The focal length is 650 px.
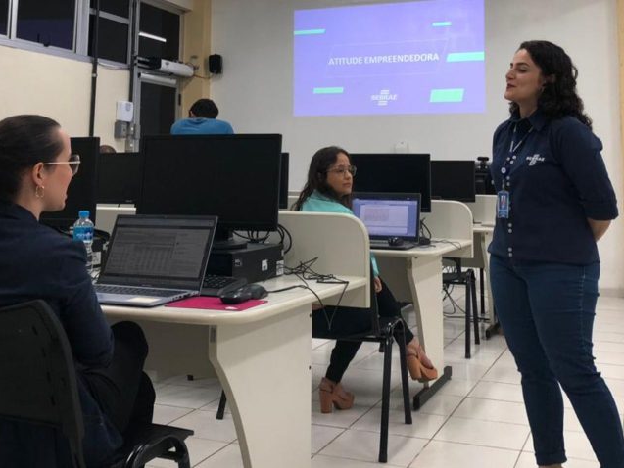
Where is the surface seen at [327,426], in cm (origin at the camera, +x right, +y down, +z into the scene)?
(7, 82, 278)

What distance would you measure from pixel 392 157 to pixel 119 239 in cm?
199

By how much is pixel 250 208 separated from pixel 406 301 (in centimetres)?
135

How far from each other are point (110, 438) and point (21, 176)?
57 cm

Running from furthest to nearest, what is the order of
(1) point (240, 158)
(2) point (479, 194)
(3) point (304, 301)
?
1. (2) point (479, 194)
2. (1) point (240, 158)
3. (3) point (304, 301)

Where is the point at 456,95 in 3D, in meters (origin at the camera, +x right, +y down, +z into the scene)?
(1.45, -1.39, 6.49)

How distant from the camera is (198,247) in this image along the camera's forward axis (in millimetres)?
1885

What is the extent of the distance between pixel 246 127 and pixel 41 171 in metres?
6.18

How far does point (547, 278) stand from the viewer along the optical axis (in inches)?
70.4

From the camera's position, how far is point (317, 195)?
9.68 feet

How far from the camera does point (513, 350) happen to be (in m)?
1.99

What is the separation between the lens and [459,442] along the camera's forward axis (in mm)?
2577

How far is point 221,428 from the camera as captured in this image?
2.76 metres

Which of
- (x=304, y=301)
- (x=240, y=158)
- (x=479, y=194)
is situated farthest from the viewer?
(x=479, y=194)

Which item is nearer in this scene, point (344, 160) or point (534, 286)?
point (534, 286)

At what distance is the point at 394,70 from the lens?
6713 mm

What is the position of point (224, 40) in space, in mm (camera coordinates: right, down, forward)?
(-1007, -2239, 7528)

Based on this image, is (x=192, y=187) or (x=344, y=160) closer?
(x=192, y=187)

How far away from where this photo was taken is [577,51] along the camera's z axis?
6.01 metres

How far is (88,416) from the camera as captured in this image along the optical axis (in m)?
1.30

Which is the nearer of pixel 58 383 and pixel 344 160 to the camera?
pixel 58 383

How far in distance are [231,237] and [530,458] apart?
138 cm

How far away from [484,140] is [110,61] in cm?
381
